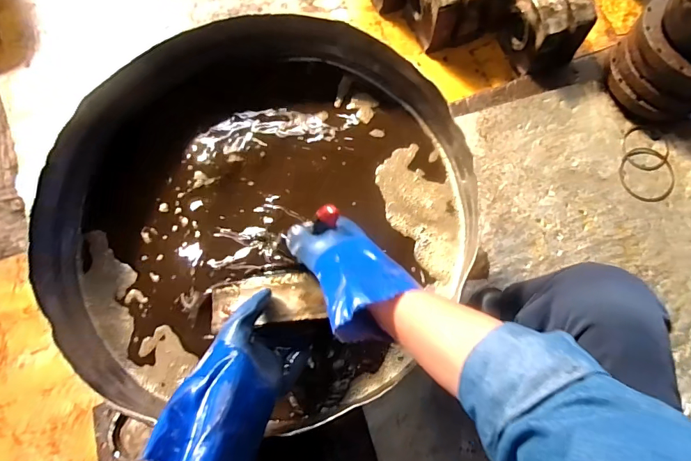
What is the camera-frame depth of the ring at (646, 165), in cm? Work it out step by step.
Edges: (618, 174), (675, 174)
Real size across the view ≈ 14.5 cm
Apparent size = 675 − 618 = 57 px
Focal length ≈ 420 px
Depth = focal length × real size ÷ apparent size = 420 × 14.5 ÷ 57 = 106.8 cm
